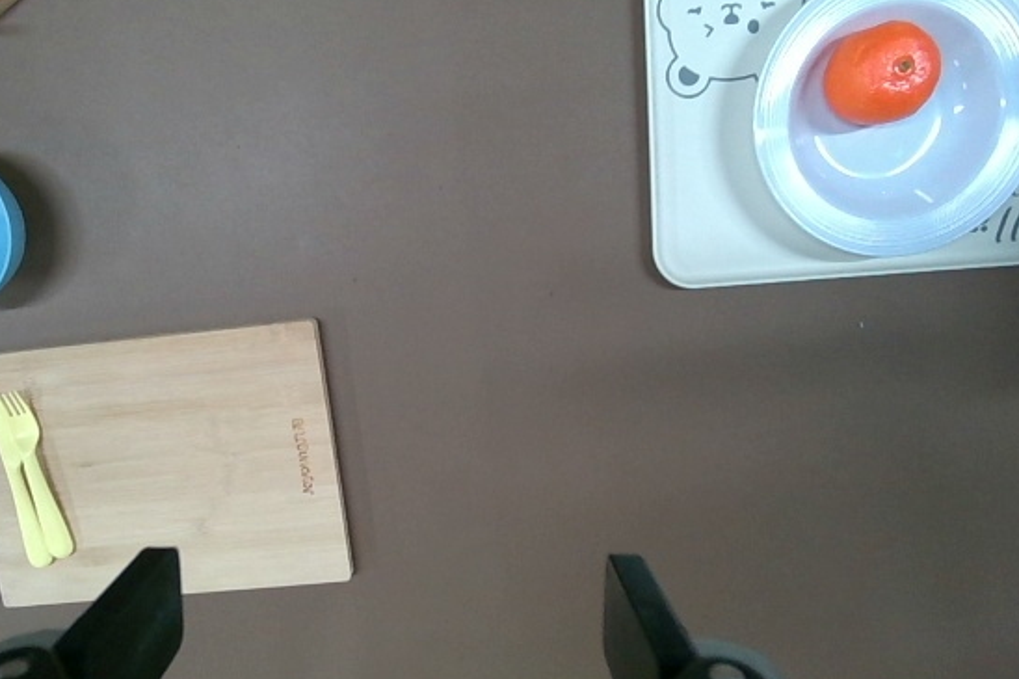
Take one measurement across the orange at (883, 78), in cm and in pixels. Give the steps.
Real size ≈ 7.0 cm
Opposite edges: (867, 28), (898, 120)
Apparent size = √((898 − 867)² + (120 − 28)²) = 97 px
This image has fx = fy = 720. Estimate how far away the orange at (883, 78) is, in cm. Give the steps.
Distance = focal length × real size ÷ apparent size = 720 × 7.0 ÷ 97 = 52.0 cm
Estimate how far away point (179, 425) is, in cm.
62.9
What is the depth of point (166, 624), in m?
0.144
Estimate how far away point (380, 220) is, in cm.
60.7
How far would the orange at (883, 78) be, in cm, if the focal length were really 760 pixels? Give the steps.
Distance = focal length × real size ÷ apparent size = 760 × 7.0 ÷ 97 = 54.8 cm
